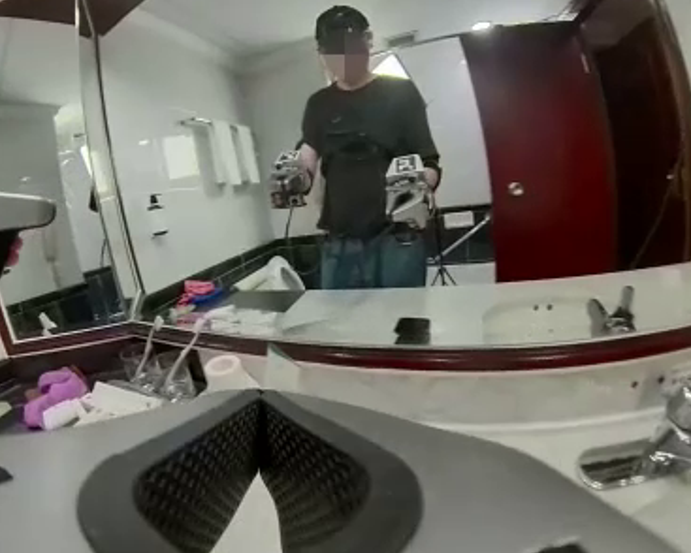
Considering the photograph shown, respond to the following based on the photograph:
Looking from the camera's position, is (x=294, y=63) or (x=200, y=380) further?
(x=294, y=63)

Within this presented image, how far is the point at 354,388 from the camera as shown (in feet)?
1.442

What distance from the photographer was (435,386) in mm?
405

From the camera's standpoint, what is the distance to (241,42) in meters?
1.273

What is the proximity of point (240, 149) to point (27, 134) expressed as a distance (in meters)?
1.461

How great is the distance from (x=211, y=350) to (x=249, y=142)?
145.1cm

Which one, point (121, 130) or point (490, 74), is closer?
point (121, 130)

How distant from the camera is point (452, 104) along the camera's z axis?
4.931ft

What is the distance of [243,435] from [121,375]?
2.380 feet

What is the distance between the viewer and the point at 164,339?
1.702 ft

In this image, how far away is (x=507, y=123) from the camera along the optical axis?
4.591ft

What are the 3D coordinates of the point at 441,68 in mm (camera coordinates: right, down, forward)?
(631, -1179, 1451)

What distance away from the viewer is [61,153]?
3.836ft

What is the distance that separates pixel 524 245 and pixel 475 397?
146.8 centimetres

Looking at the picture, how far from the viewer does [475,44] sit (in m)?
1.296

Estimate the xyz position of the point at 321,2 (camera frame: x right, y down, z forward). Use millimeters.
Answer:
(-30, -1379, 1083)

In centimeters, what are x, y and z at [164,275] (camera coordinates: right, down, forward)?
(-73.5, 1.0, 101.3)

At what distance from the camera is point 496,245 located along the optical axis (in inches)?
63.81

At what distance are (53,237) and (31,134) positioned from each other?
73.1cm

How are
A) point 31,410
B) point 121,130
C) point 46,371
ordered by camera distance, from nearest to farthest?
point 31,410, point 46,371, point 121,130

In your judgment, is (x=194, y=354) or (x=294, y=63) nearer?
(x=194, y=354)

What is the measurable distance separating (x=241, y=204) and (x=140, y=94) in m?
0.842

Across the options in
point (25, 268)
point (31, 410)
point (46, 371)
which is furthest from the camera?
point (25, 268)
